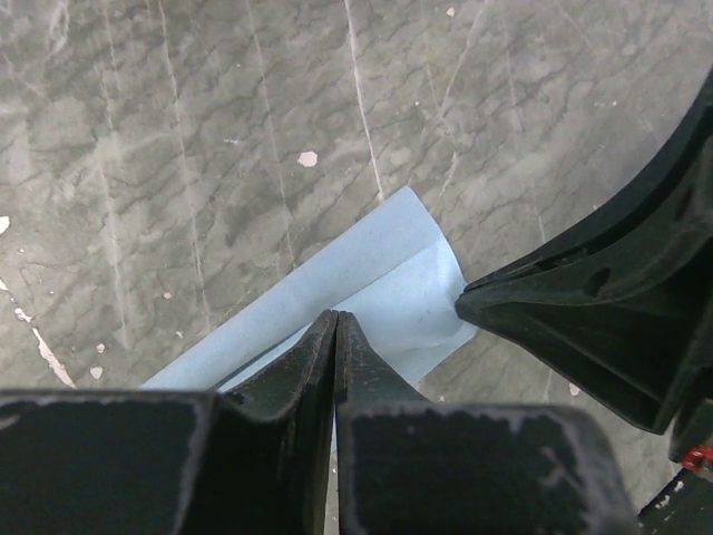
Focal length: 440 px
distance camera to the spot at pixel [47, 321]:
5.9in
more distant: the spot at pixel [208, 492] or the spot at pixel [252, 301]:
the spot at pixel [252, 301]
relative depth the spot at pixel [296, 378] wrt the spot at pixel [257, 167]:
-3.3in
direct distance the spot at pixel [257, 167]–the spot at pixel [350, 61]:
2.4in
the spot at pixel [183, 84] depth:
6.5in
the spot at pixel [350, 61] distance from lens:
7.2in
